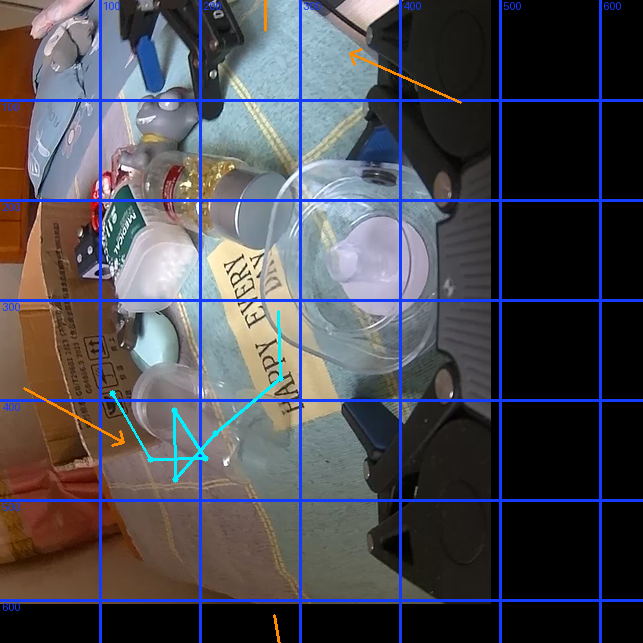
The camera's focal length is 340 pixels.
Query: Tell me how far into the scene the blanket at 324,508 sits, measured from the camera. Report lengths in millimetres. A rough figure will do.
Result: 164 millimeters
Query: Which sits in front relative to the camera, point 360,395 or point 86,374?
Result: point 360,395
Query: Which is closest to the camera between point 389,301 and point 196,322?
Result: point 389,301
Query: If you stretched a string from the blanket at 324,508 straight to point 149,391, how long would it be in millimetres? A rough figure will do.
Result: 127 millimeters
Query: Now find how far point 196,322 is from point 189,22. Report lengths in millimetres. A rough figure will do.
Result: 201 millimeters
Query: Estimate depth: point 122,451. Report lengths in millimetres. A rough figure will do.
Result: 220 millimeters
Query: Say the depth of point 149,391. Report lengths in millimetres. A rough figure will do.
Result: 198 millimeters
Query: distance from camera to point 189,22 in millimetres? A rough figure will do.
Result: 149 millimeters
